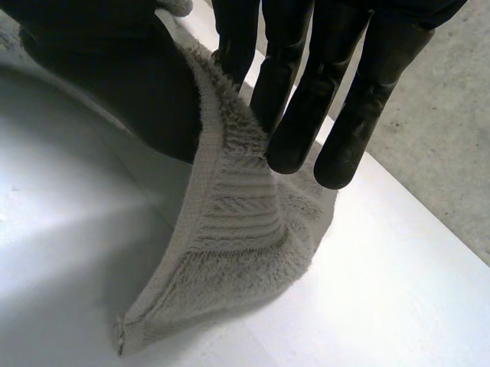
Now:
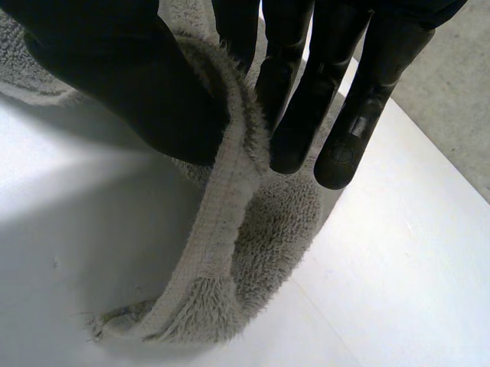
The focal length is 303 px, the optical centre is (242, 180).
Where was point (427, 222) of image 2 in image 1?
[436, 302]
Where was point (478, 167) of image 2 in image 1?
[473, 230]
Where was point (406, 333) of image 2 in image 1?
out of view
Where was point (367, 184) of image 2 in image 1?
[371, 266]
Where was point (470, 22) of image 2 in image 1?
[445, 97]
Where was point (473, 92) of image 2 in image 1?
[457, 158]
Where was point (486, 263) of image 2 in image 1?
out of view
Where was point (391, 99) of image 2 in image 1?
[380, 164]
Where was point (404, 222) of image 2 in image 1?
[413, 306]
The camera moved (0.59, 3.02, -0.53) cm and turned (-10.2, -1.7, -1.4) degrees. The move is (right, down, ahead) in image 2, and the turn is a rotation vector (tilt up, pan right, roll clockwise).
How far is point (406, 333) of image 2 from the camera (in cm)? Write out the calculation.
In image 1: out of view, so can't triangulate
Estimated depth ≈ 21.7 cm
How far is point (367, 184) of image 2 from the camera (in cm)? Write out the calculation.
In image 1: (371, 266)
Lens distortion: small
With the camera's turn undone = (371, 266) rotated by (10.2, 1.7, 1.4) degrees = (376, 214)
Parallax in y = 214 − 184 = 30 px
Pixels from centre = 214 − 180 = 34 px
Depth = (focal length × move down − pixels from centre × move ahead) / parallax = (303 × 3.02 − 34 × (-0.53)) / 30 = (915.06 − (-18.02)) / 30 = 933.08 / 30 = 31.1 cm
